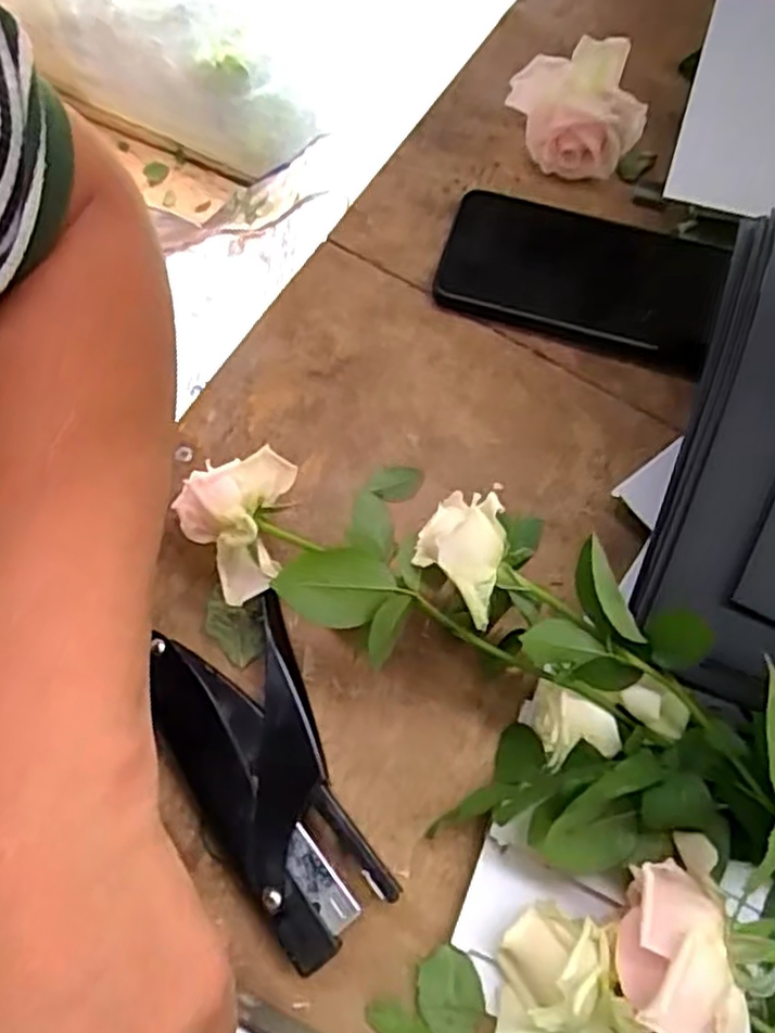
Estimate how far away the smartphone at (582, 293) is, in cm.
42.0
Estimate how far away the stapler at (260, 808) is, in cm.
33.0
